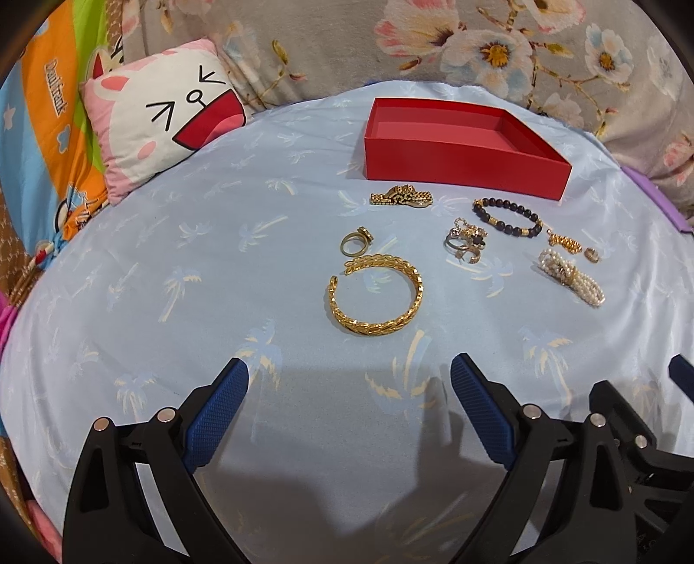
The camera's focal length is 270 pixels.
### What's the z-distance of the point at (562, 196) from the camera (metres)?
The camera is 0.241m from the point at (562, 196).

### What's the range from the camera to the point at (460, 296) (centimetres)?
About 15.7cm.

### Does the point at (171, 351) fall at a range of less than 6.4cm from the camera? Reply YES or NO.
NO

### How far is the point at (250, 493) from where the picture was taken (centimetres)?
Approximately 8.8cm.

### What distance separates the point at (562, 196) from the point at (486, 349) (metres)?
I'd say 0.266m.

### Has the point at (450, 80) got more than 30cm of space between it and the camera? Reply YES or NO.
YES

